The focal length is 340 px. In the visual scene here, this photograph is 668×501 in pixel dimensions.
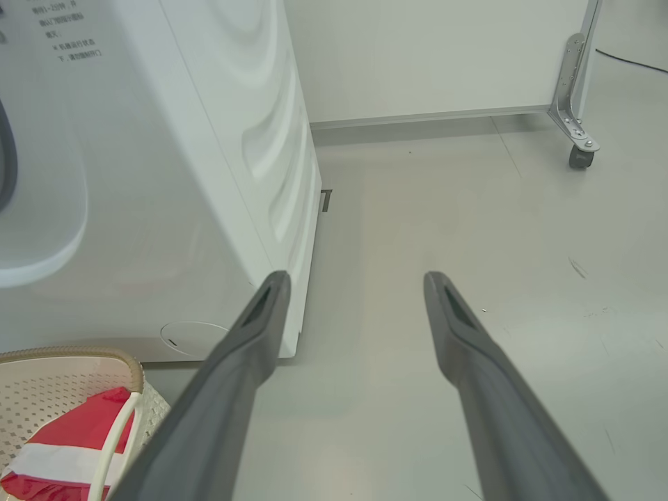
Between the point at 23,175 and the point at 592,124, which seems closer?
the point at 23,175

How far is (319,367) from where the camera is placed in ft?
1.617

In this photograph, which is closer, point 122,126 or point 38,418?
point 122,126

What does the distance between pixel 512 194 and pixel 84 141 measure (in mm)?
728

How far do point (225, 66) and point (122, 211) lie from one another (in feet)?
0.549

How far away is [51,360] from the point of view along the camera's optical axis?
0.402 metres

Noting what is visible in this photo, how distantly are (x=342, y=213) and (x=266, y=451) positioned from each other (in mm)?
497

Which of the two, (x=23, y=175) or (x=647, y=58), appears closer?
(x=23, y=175)

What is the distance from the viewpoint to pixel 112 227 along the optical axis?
0.304 metres

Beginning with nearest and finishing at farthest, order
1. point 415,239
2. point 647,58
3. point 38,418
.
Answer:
point 38,418
point 415,239
point 647,58

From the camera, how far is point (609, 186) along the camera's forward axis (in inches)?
27.21

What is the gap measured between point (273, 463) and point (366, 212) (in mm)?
516

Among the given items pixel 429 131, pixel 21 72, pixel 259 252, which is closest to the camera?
pixel 21 72

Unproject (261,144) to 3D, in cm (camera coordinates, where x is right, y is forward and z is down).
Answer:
(-9.1, 42.9, -13.1)

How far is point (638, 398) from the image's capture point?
389 mm

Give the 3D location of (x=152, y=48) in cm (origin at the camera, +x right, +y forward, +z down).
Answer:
(-11.7, 22.4, -12.9)

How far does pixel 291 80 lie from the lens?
0.612 m

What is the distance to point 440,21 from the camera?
73.6 cm

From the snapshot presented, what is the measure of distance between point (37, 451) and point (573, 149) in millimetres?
1061

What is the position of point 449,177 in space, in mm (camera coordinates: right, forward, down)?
(266, 804, -172)

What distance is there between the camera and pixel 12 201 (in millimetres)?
315

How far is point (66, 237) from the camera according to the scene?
335 millimetres

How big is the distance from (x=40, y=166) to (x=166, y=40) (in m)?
0.158
